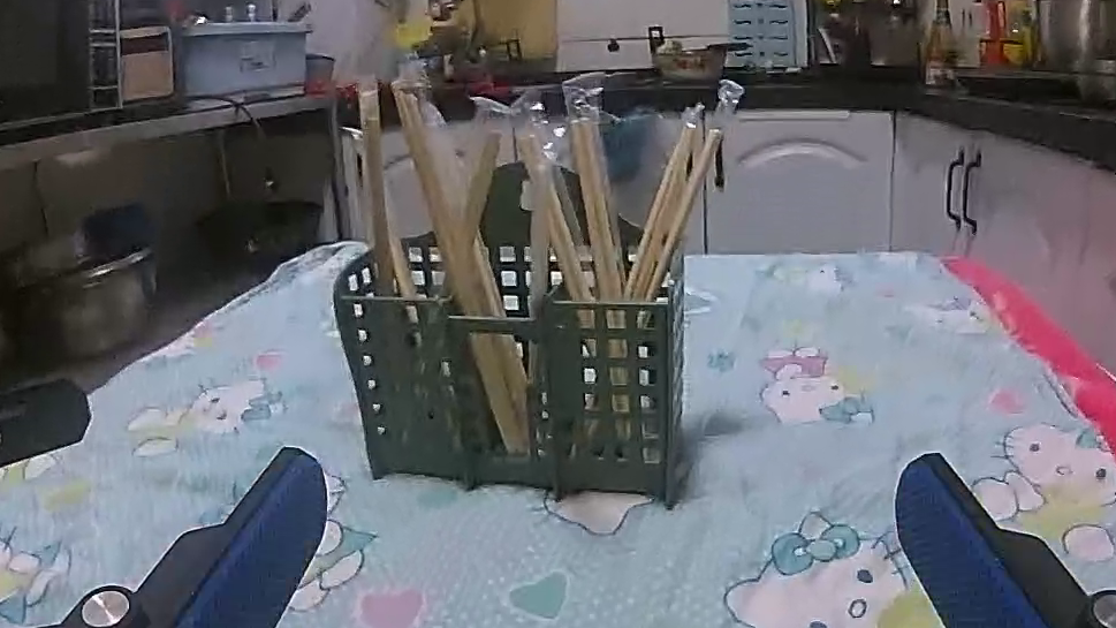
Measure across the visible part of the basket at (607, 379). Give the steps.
Physical size ≈ 14.9 cm
Opposite edges: (501, 483), (525, 213)
Size in pixels = √((525 - 501)² + (483 - 213)²) = 271 px
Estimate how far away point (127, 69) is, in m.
0.923
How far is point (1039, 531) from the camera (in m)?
0.278
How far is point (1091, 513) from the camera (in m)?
0.279
